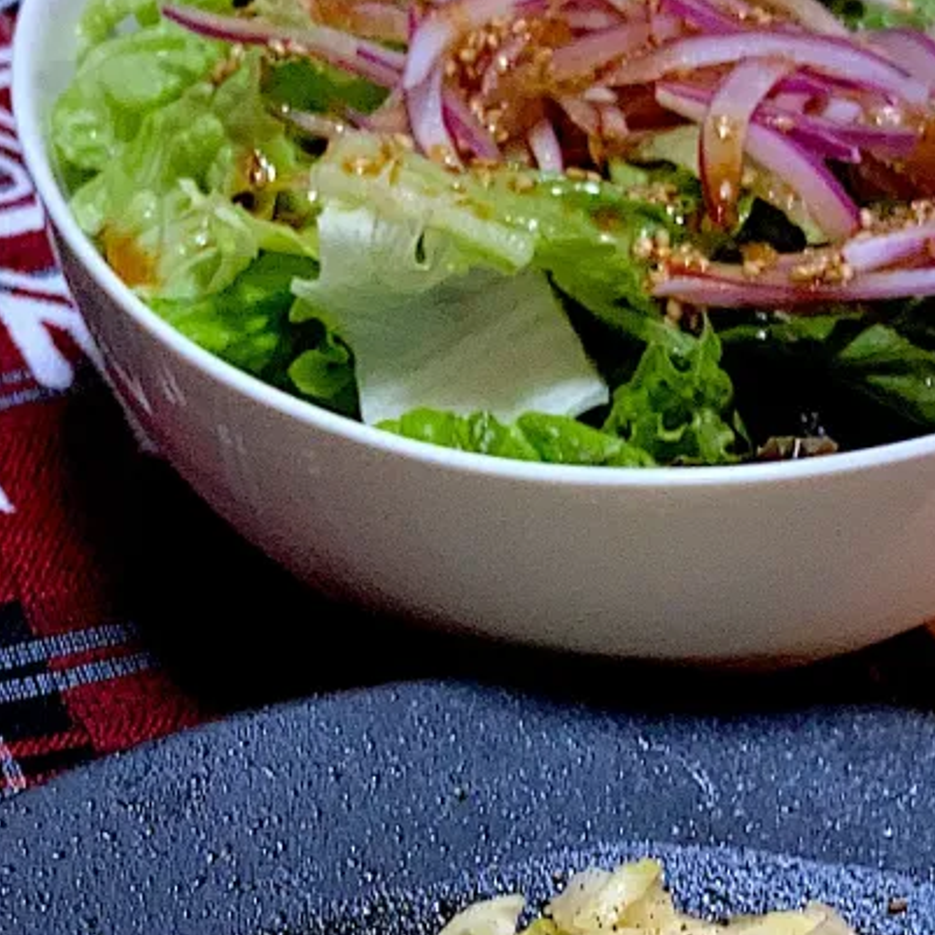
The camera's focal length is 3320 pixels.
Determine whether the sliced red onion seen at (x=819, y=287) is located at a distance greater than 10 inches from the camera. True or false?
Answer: true
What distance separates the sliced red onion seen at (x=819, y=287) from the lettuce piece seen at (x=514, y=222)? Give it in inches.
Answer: 1.6 inches
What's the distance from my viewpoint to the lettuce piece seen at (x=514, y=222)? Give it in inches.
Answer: 16.7 inches
